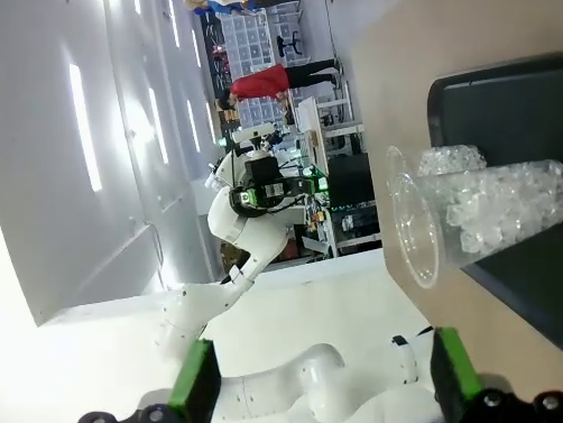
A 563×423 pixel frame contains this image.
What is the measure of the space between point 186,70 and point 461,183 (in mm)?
5576

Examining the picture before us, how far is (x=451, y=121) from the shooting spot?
52.9 centimetres

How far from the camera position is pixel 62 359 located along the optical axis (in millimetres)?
1285

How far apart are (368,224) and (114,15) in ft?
10.673

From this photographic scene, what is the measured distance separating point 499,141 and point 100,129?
3.302m

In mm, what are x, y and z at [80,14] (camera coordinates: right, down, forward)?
(-1770, -1739, 3010)

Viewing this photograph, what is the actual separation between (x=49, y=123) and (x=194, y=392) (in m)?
2.816

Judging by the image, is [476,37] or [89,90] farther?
[89,90]

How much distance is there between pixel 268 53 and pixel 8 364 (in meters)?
5.184

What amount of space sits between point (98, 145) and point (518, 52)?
3238mm

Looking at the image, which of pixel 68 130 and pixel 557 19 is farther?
pixel 68 130

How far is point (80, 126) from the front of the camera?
2810mm

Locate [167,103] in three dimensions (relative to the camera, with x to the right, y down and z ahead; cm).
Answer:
(-137.8, -130.5, 471.5)

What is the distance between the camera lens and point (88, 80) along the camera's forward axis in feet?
9.998

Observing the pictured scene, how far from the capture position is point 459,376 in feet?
0.331

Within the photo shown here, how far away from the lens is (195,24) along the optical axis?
5555mm

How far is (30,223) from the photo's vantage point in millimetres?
1962

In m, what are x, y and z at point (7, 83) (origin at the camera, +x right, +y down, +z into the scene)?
(-1.604, -0.754, 1.939)

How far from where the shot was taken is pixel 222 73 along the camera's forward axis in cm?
564.6

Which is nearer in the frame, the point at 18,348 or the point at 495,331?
the point at 495,331

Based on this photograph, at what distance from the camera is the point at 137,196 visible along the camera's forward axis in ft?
11.975

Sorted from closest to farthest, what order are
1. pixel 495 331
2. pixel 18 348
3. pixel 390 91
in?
pixel 495 331
pixel 390 91
pixel 18 348

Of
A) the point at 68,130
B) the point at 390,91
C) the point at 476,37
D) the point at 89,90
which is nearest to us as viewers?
the point at 476,37
